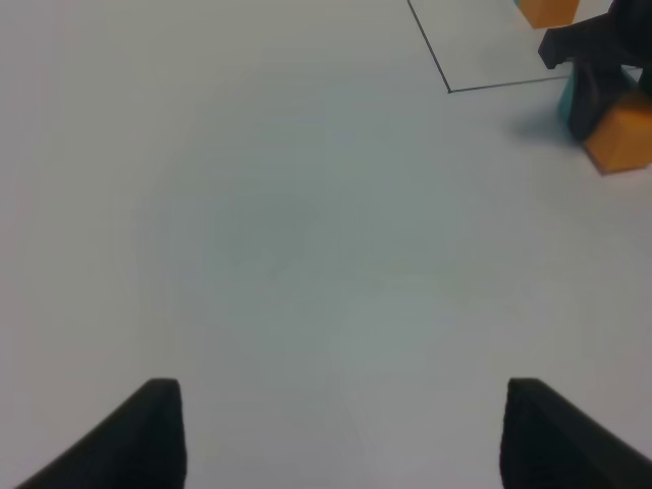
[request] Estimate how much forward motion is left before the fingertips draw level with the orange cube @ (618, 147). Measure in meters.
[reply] 0.349 meters.
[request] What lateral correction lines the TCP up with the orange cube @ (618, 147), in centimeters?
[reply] Right 21.1 centimeters.
